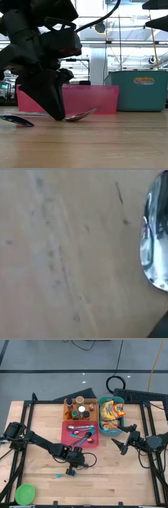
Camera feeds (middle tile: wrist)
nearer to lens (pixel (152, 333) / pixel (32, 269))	pixel (152, 333)
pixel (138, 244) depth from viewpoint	10.1cm
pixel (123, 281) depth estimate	10.0cm
